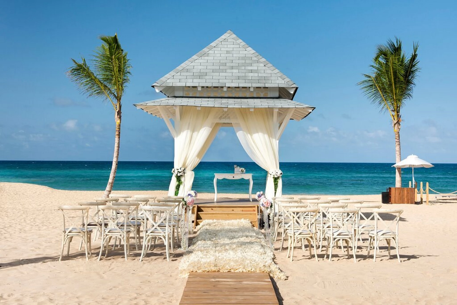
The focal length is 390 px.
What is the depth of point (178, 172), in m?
9.27
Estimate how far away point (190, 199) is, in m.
8.64
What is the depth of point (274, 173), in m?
9.28
